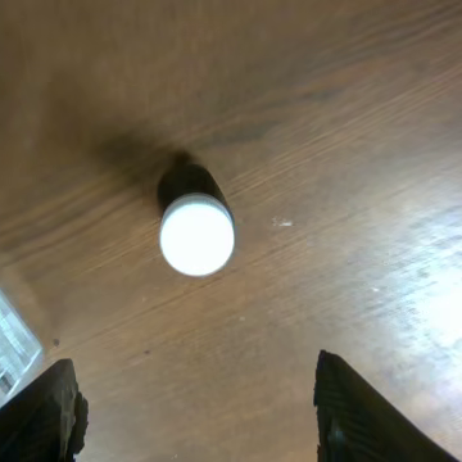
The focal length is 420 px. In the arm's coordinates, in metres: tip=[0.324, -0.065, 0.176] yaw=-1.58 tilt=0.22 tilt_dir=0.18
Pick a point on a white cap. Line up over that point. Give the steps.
White cap: at (196, 223)
Going straight down, the gripper lands at: (188, 274)
Gap right in the picture ≈ 0.003 m
Gap up in the picture ≈ 0.021 m
Picture right, in the arm's axes = (cos(yaw), sin(yaw)) = (cos(-1.58), sin(-1.58)) = (-0.009, -1.000)
Picture up, in the arm's axes = (-sin(yaw), cos(yaw)) = (1.000, -0.009)
Move = gap right × picture right + gap up × picture up = 0.003 × (-0.009, -1.000) + 0.021 × (1.000, -0.009) = (0.021, -0.003) m
New position = tip + move = (0.324, -0.065) + (0.021, -0.003) = (0.345, -0.068) m
Distance to move = √(0.021² + (-0.003)²) = 0.021 m
Lined up to begin with (within 0.02 m)? 0.021 ≥ 0.02, so no
